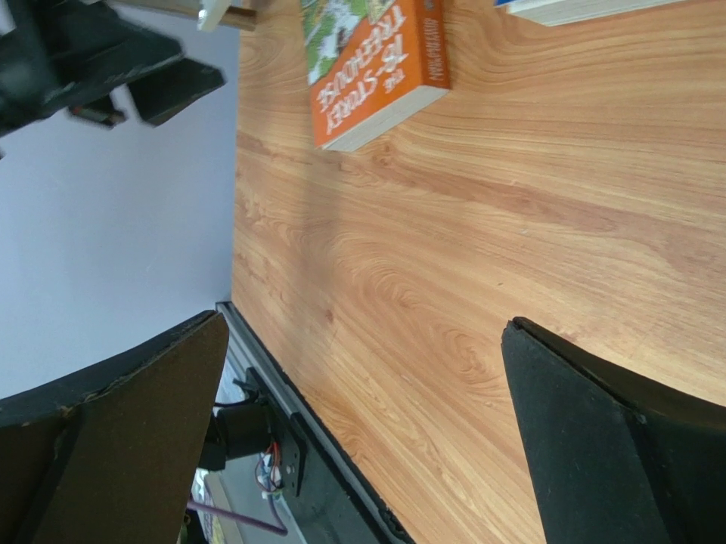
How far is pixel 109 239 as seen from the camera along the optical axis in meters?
0.749

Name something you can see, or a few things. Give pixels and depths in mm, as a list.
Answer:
- orange-green book [375,63]: 327 mm

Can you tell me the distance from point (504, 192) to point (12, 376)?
818 mm

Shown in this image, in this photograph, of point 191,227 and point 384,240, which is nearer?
point 384,240

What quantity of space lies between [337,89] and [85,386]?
0.321 metres

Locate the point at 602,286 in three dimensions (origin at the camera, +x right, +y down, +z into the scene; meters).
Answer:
(0.109, 0.007, 0.222)

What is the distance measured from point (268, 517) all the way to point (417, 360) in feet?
1.469

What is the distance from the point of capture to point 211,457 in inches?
21.87

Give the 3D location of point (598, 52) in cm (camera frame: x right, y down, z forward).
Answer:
(10.5, -9.8, 21.6)

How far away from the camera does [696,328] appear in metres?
0.188

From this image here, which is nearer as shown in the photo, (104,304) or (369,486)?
(369,486)

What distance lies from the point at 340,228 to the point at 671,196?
0.287 meters

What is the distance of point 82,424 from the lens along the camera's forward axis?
0.255 feet

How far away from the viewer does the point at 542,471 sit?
11.5cm

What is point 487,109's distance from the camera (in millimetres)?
277

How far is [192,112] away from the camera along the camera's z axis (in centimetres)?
72.0

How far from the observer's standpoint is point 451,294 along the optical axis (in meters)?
0.314

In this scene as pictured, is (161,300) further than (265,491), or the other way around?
(161,300)
